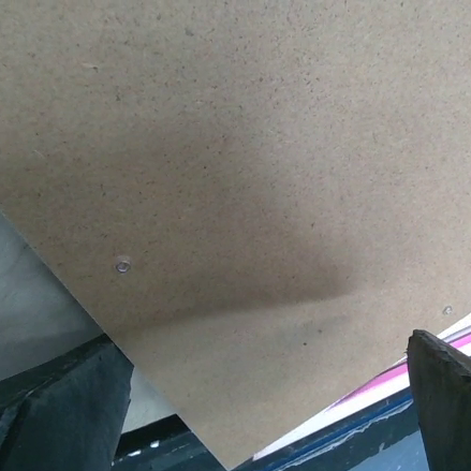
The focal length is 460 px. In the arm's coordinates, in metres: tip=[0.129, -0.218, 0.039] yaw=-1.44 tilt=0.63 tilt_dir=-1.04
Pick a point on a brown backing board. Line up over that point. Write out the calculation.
Brown backing board: pixel (335, 160)
Where the gripper would land: (256, 319)
Gap right in the image ≈ 0.028 m
Gap up in the image ≈ 0.051 m
Image right, in the arm's axes = (cos(yaw), sin(yaw)) = (cos(-1.44), sin(-1.44)) = (0.130, -0.991)
Image up, in the arm's axes = (-sin(yaw), cos(yaw)) = (0.991, 0.130)
Move = gap right * image right + gap up * image up = 0.028 * (0.130, -0.991) + 0.051 * (0.991, 0.130) = (0.054, -0.021) m
Target = tip + move = (0.129, -0.218) + (0.054, -0.021) = (0.183, -0.239) m
Length of the move = sqrt(0.054^2 + (-0.021)^2) = 0.058 m
Lined up to begin with (within 0.02 m)? 0.058 >= 0.02, so no
